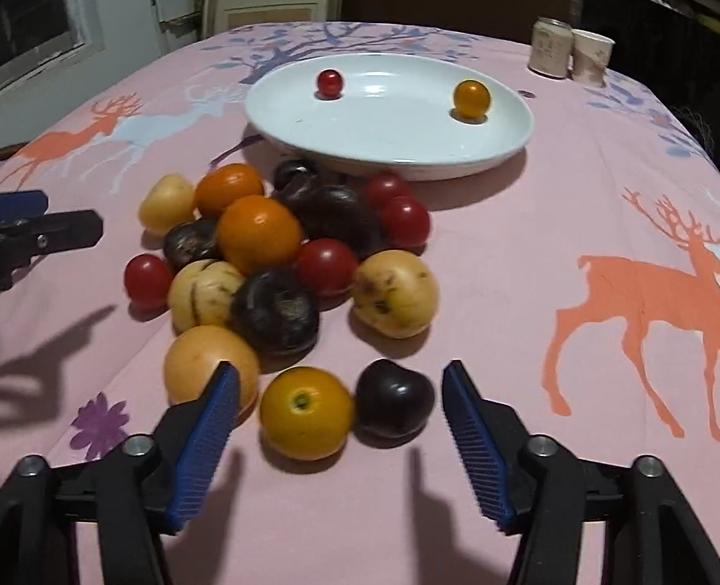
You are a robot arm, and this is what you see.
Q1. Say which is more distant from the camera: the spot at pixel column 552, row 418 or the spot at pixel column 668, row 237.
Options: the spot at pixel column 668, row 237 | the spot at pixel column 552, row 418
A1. the spot at pixel column 668, row 237

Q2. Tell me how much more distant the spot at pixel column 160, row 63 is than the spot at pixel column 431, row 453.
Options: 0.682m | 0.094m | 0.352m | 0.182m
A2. 0.352m

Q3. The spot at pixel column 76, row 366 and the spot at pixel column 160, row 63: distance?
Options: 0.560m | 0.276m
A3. 0.560m

